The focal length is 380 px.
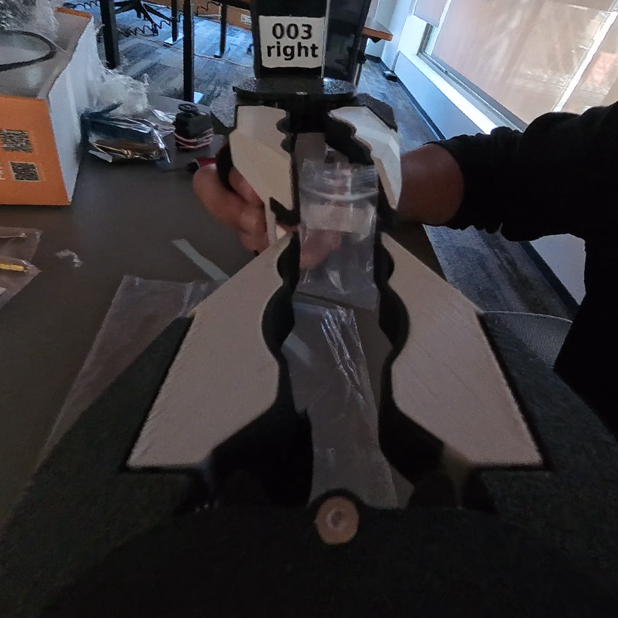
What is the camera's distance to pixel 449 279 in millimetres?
1676

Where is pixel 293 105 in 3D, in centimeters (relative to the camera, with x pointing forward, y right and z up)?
(20.5, -0.7, 11.6)

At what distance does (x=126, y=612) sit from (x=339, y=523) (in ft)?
0.085

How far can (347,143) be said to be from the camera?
0.177 metres

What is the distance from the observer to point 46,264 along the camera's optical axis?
285mm

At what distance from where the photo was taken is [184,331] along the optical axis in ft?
0.303

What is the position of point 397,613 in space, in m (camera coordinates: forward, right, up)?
(0.046, 0.011, -0.034)

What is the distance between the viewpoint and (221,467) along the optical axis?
68 mm

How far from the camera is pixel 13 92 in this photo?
36.8cm

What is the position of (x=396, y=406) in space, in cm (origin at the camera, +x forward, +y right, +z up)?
(7.3, 1.7, -1.8)

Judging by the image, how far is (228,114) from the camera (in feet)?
0.605

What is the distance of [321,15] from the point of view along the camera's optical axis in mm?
204

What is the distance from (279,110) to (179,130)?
293 mm

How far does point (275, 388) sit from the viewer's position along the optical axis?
7.7 cm
